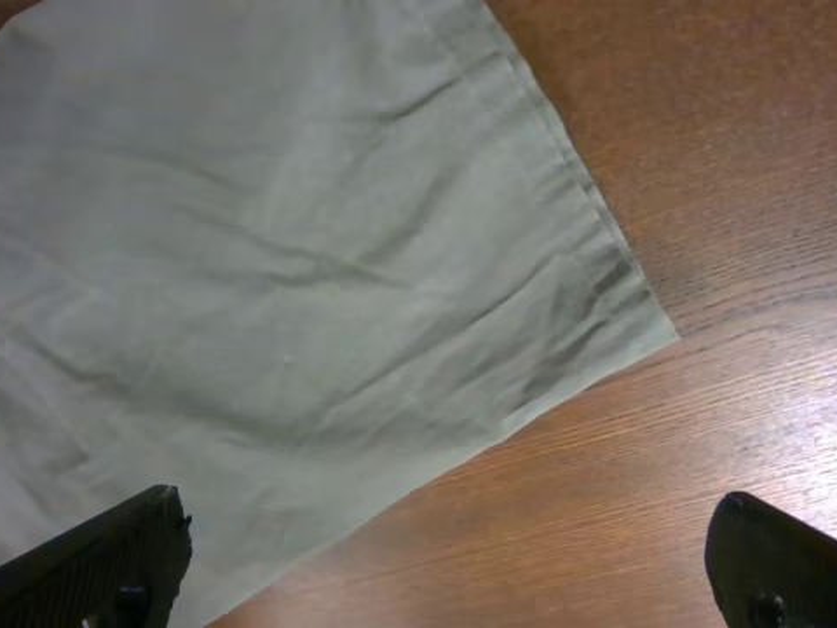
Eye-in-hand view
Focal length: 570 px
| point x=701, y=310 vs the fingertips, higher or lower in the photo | higher |
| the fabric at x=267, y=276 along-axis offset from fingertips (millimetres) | 194 |
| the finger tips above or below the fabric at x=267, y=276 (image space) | below |
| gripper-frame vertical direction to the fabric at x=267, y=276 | down |
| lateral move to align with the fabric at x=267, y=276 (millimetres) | left: 91 |
